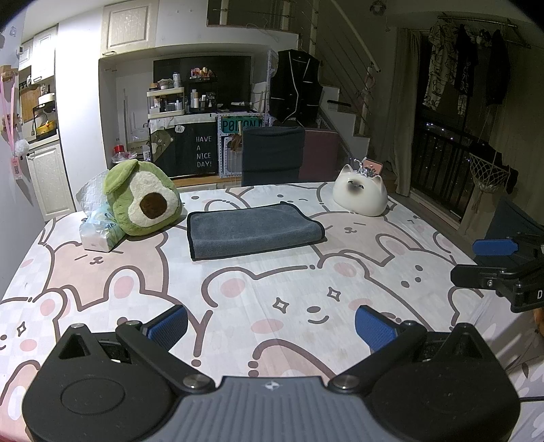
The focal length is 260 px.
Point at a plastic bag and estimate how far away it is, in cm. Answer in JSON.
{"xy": [101, 232], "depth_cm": 47.2}
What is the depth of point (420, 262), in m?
0.54
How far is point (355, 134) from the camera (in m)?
2.37
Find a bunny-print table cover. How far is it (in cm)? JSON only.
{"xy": [271, 313], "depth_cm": 40.3}
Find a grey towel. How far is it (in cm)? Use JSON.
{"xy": [221, 234], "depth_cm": 56.1}
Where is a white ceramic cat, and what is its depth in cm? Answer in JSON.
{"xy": [359, 194], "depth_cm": 68.5}
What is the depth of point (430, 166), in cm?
255.6
